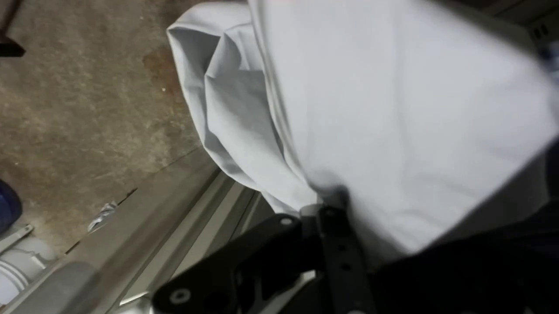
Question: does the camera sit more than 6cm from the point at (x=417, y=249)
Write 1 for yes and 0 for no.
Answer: 1

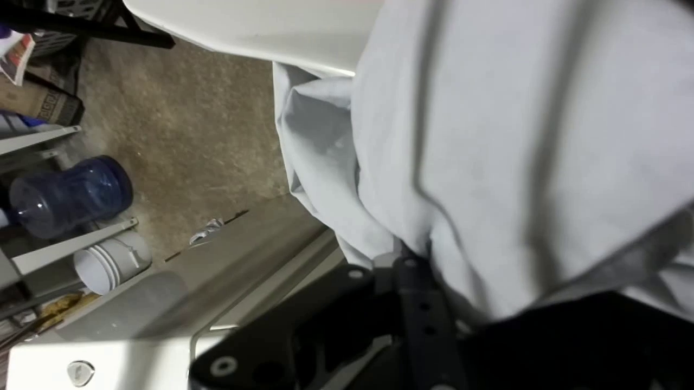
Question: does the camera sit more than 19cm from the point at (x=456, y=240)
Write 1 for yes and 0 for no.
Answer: 0

